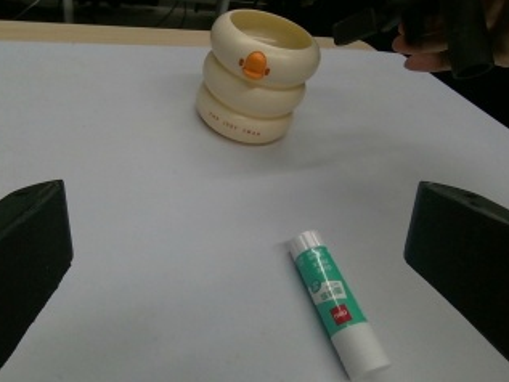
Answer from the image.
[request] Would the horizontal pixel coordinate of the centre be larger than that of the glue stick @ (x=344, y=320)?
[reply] No.
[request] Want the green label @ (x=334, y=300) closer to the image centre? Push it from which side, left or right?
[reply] Right.
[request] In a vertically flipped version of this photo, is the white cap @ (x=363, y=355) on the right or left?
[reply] Right.
